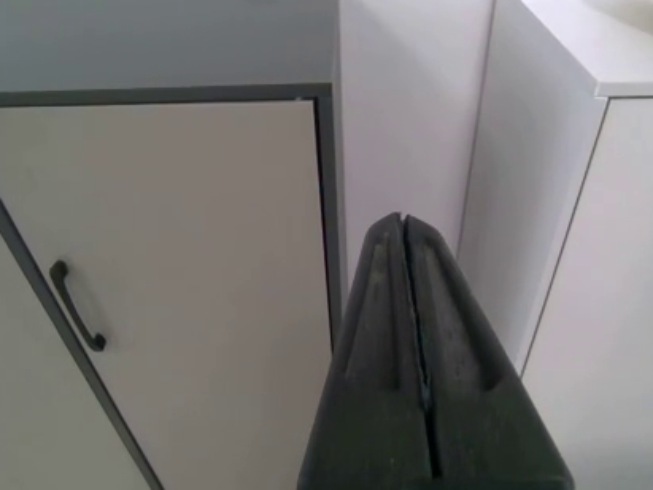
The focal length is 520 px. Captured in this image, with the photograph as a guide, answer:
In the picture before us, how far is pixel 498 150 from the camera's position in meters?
0.540

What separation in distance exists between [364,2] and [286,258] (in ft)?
1.007

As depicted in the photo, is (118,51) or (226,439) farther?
(226,439)

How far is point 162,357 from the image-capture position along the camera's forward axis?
1.562ft

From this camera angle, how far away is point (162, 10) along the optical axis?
0.461 metres

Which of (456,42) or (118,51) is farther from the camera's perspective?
(456,42)

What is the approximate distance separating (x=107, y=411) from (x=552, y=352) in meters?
0.438

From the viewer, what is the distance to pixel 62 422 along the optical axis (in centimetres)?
54.0

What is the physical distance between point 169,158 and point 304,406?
29.4 centimetres

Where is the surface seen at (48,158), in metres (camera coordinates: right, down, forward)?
(-0.182, -0.057, 0.352)

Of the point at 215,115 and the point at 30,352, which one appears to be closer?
the point at 215,115

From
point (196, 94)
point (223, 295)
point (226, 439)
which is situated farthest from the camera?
point (226, 439)

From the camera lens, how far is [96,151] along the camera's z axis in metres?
0.349

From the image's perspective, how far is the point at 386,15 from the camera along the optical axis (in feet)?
1.806

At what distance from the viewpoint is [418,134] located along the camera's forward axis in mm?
625

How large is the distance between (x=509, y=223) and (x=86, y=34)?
0.402m

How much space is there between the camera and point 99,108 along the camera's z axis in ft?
1.086

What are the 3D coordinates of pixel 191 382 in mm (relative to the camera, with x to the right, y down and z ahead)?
(-128, 131, 499)

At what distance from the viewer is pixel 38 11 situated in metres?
0.473

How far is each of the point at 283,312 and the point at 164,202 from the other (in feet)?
0.440

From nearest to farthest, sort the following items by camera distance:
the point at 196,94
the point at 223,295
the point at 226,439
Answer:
the point at 196,94 → the point at 223,295 → the point at 226,439

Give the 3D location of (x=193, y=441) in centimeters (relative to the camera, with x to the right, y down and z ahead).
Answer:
(-14.3, 21.1, 56.3)

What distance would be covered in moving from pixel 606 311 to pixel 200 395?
38.6 cm
